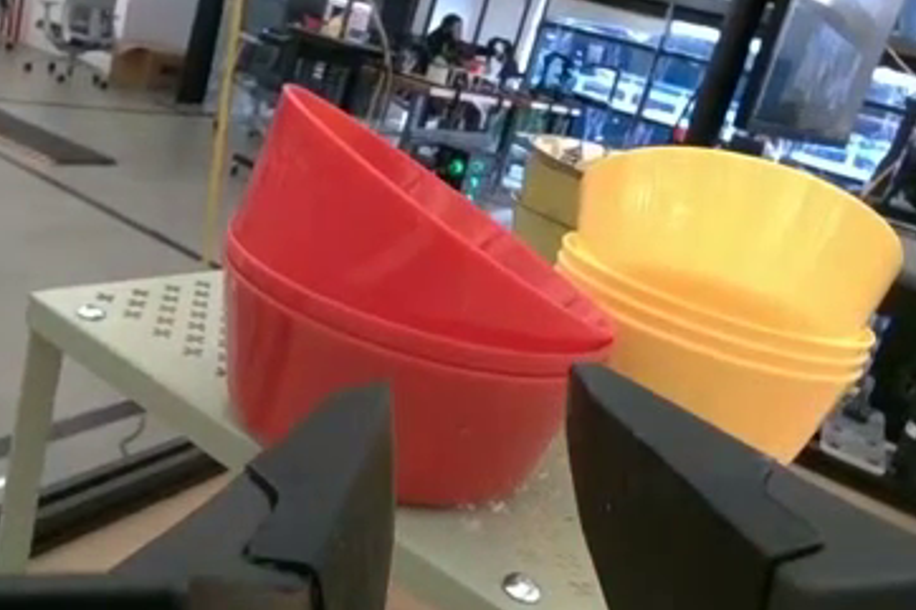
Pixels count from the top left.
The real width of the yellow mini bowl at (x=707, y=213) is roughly 4.3 centimeters.
